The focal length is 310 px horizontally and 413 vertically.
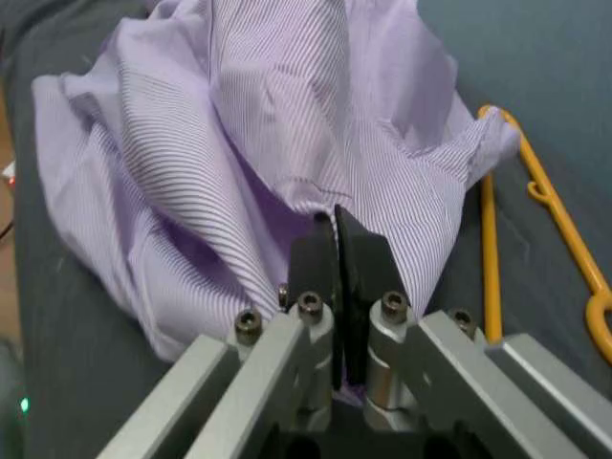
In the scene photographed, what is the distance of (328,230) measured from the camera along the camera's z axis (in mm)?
126

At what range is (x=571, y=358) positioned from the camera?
0.179m
